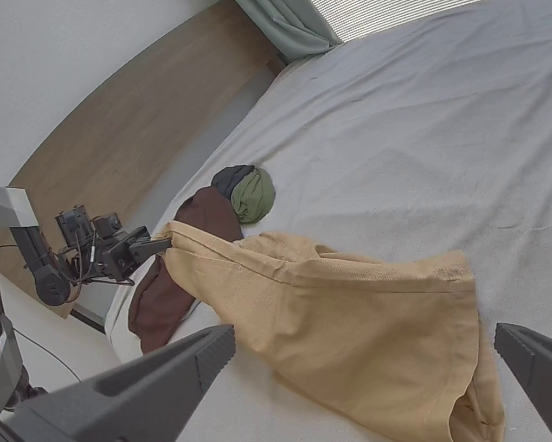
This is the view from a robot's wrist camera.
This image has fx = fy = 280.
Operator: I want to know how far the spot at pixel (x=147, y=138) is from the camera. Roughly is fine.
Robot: 41 in
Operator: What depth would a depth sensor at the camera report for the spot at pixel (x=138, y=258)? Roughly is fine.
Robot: 18 in
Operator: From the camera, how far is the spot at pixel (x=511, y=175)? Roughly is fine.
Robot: 11 in
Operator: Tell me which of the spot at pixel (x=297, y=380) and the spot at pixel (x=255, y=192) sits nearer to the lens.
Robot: The spot at pixel (x=297, y=380)
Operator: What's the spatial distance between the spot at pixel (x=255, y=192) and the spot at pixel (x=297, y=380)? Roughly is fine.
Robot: 17 in
